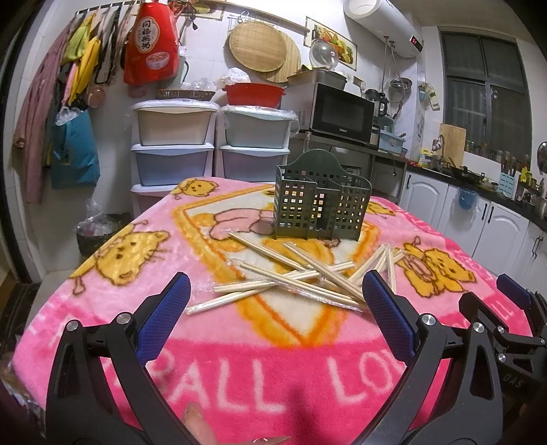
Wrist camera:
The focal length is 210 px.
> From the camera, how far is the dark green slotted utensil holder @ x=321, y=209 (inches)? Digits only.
15.2
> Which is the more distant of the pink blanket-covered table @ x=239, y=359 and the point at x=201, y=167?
point at x=201, y=167
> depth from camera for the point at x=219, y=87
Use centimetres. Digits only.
83.6
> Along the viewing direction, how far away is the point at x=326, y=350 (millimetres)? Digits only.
166
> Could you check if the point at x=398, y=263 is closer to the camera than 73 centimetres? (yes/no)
yes
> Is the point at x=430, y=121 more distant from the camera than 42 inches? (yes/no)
yes
